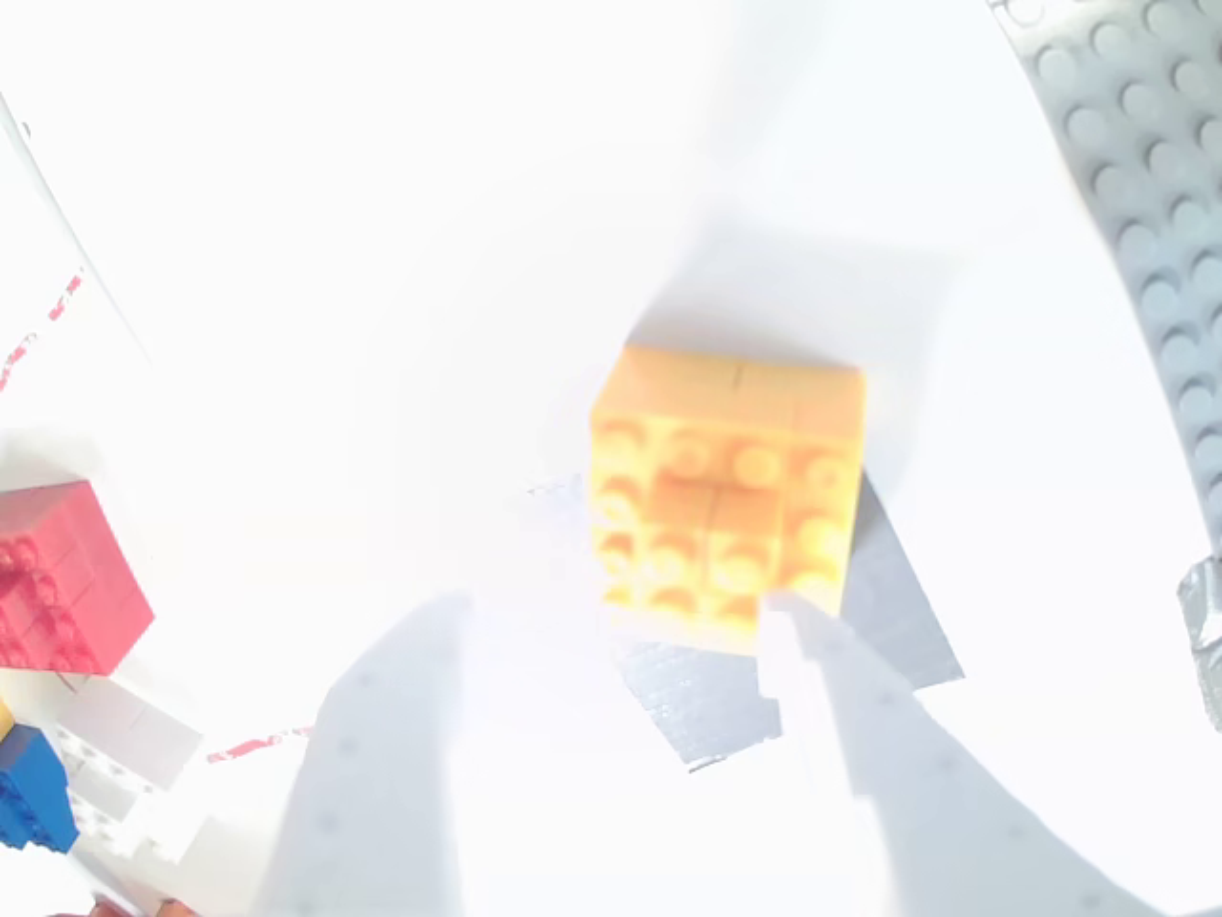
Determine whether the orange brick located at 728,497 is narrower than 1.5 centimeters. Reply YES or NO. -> NO.
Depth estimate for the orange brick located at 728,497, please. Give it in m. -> 0.123
